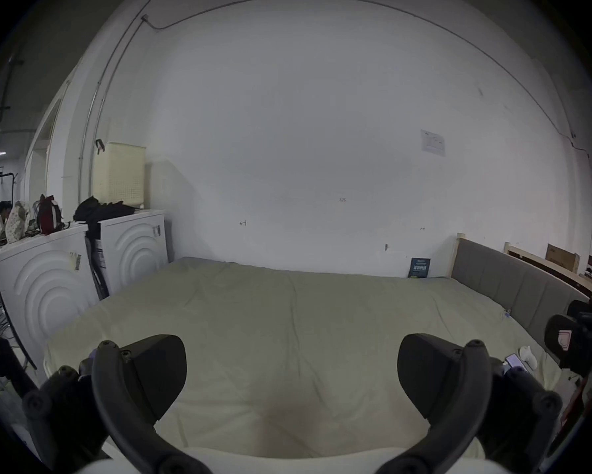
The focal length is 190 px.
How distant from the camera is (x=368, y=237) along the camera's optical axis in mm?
1182

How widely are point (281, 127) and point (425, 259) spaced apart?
135.9 centimetres

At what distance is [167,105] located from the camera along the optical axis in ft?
3.609

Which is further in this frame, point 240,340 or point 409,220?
point 409,220

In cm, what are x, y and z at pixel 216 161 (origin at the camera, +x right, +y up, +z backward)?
(-55.0, 53.5, -117.3)

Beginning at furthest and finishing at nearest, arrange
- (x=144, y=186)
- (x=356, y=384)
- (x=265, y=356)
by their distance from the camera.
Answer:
(x=144, y=186), (x=265, y=356), (x=356, y=384)

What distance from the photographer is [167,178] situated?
122.1 centimetres

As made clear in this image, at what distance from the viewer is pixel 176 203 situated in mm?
1252

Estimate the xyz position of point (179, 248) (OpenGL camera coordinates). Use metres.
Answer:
(-0.922, -0.081, -1.311)

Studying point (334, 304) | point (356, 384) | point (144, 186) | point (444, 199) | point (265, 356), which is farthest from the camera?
point (144, 186)

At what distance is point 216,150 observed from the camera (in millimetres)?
1159

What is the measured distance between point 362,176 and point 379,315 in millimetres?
834

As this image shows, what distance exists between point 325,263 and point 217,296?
0.728 meters

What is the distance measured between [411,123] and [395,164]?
35.5 cm

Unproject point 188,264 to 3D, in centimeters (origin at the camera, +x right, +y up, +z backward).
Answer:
(-67.1, -16.9, -104.7)

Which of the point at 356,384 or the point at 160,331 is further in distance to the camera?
the point at 160,331

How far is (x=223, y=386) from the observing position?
1.113ft

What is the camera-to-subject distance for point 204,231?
4.156 ft

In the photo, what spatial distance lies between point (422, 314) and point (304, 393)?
2.081ft

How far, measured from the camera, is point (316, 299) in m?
0.809

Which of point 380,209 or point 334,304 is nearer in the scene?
point 334,304

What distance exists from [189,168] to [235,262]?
786 millimetres

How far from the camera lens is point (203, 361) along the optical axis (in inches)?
15.81
